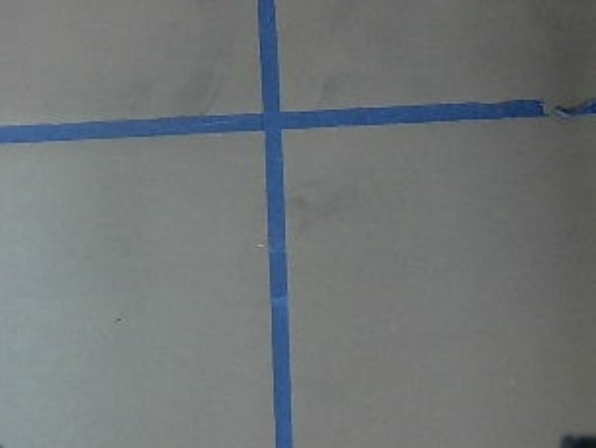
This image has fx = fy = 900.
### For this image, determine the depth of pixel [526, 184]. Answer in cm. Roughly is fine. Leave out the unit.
53

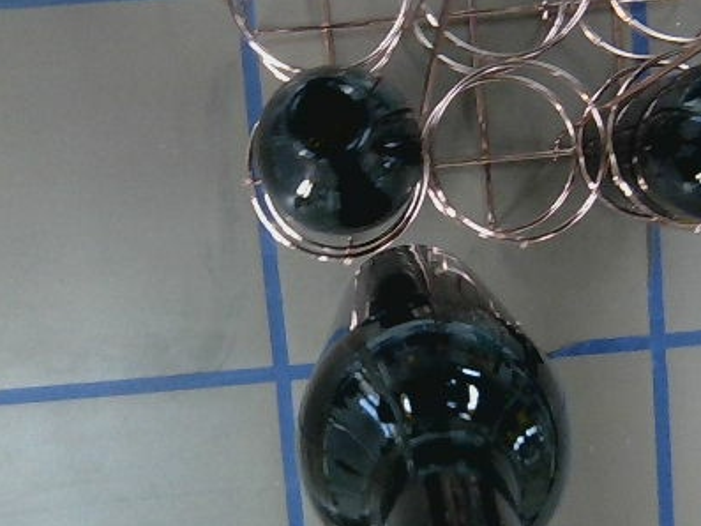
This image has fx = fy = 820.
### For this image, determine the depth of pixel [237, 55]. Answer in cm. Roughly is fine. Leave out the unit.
49

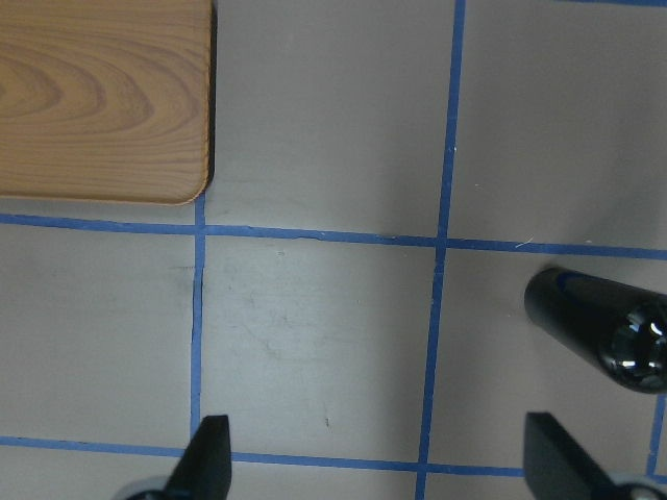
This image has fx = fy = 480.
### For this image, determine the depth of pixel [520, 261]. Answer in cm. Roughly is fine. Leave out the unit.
48

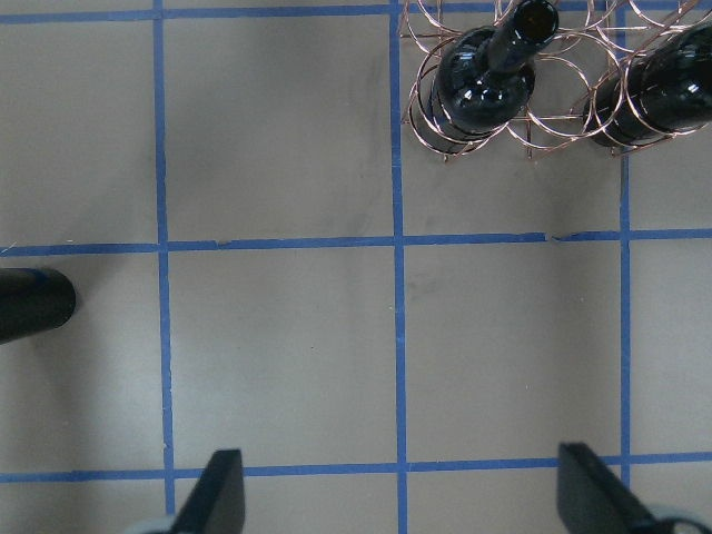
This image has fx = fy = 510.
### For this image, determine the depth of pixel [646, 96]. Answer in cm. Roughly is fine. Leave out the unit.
41

